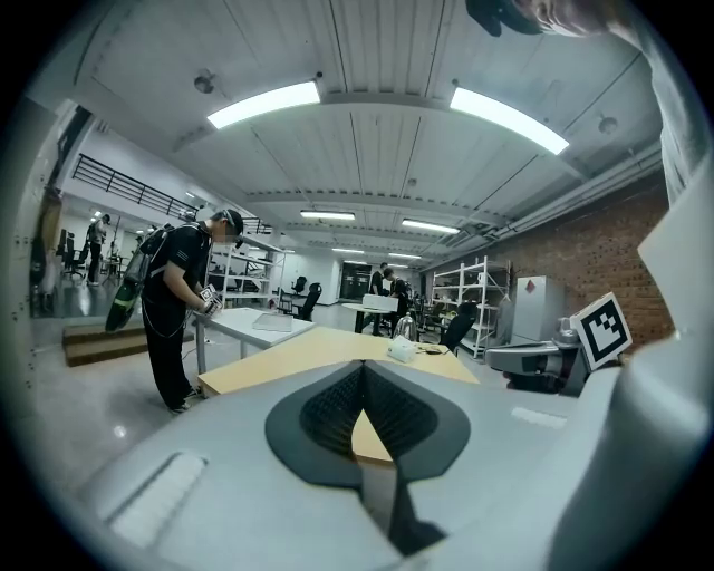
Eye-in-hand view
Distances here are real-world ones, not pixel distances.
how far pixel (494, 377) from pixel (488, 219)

2889 mm.

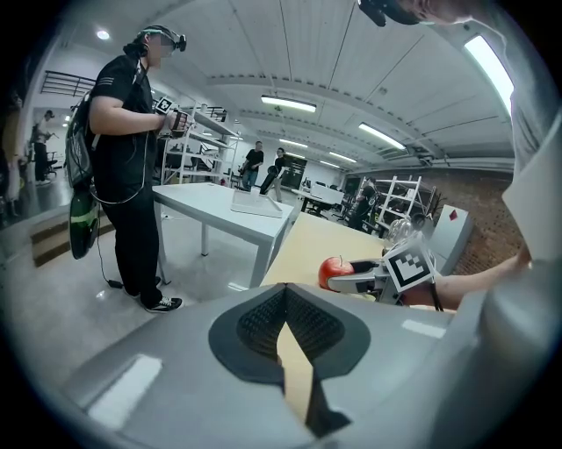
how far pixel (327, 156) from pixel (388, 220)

3251 mm.

